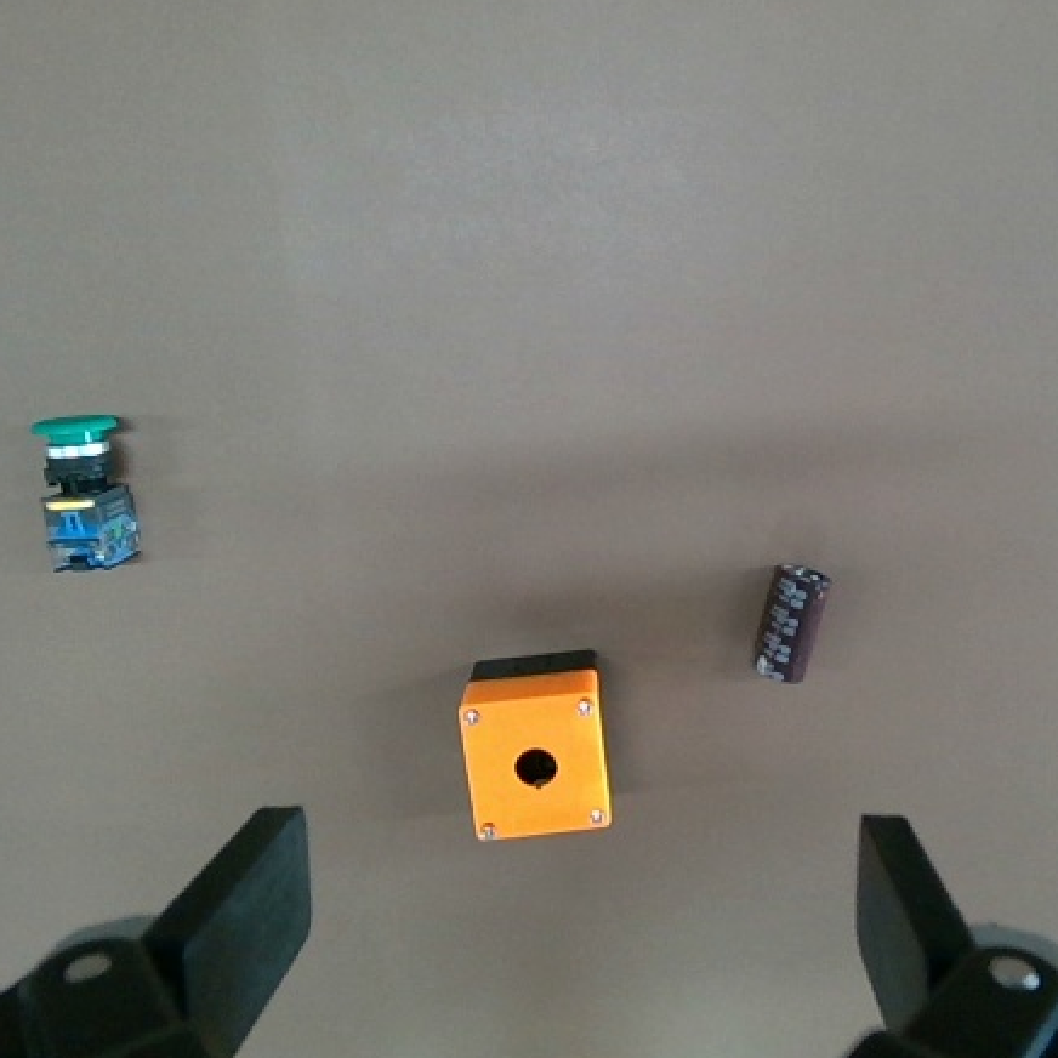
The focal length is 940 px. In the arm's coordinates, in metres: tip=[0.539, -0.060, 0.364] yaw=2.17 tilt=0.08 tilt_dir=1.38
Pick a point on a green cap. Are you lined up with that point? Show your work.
Green cap: at (74, 430)
Where the gripper would land: (590, 491)
Error right in the picture ≈ -0.259 m
Error up in the picture ≈ 0.043 m
Picture right, in the arm's axes = (cos(yaw), sin(yaw)) = (cos(2.17), sin(2.17)) = (-0.564, 0.826)
Picture up, in the arm's axes = (-sin(yaw), cos(yaw)) = (-0.826, -0.564)
Move = error right × picture right + error up × picture up = -0.259 × (-0.564, 0.826) + 0.043 × (-0.826, -0.564) = (0.111, -0.238) m
Target = tip + move = (0.539, -0.060) + (0.111, -0.238) = (0.650, -0.298) m
Length of the move = √(0.111² + (-0.238)²) = 0.263 m
Lined up (within 0.02 m)? 0.263 ≥ 0.02, so no
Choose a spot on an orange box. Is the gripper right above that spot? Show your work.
Orange box: at (532, 724)
Where the gripper would land: (590, 491)
Error right in the picture ≈ -0.033 m
Error up in the picture ≈ -0.113 m
Picture right, in the arm's axes = (cos(yaw), sin(yaw)) = (cos(2.17), sin(2.17)) = (-0.564, 0.826)
Picture up, in the arm's axes = (-sin(yaw), cos(yaw)) = (-0.826, -0.564)
Move = error right × picture right + error up × picture up = -0.033 × (-0.564, 0.826) + (-0.113) × (-0.826, -0.564) = (0.112, 0.036) m
Target = tip + move = (0.539, -0.060) + (0.112, 0.036) = (0.651, -0.024) m
Length of the move = √(0.112² + 0.036²) = 0.118 m
Lined up (within 0.02 m)? 0.118 ≥ 0.02, so no
